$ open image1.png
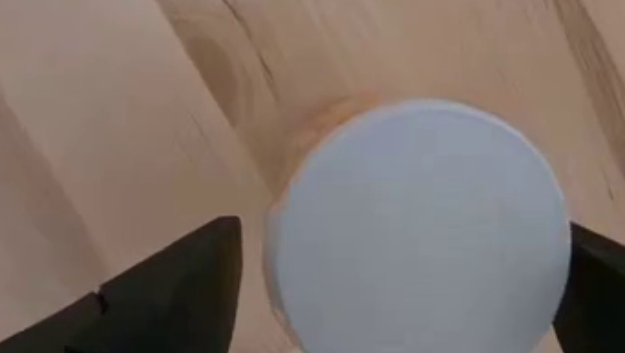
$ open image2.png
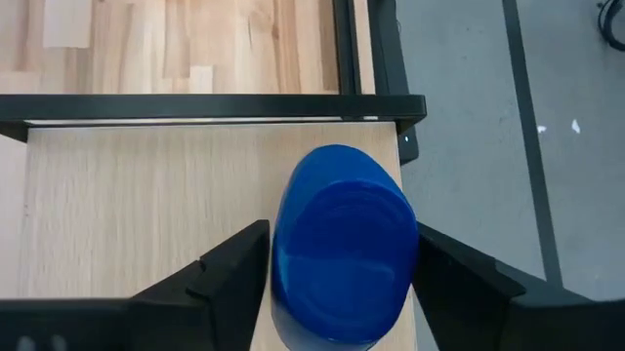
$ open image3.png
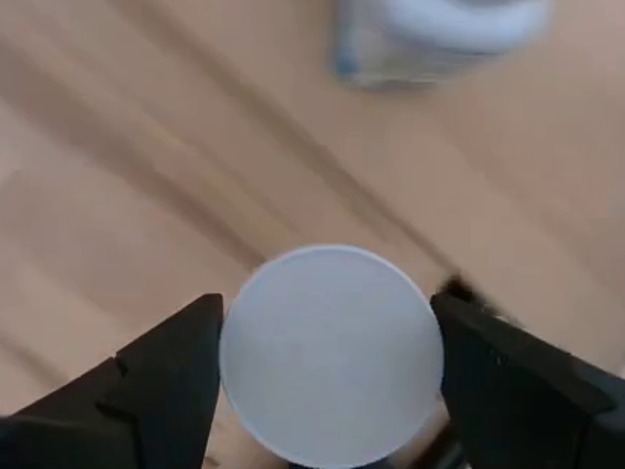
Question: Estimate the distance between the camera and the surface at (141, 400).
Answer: 61 mm

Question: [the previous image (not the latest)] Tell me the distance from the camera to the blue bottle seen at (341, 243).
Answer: 85 mm

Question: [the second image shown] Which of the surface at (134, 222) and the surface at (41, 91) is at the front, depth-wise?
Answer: the surface at (134, 222)

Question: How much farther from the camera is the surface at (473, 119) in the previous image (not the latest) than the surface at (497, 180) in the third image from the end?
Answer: 1229 mm

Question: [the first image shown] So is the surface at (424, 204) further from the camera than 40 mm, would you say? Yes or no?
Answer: yes

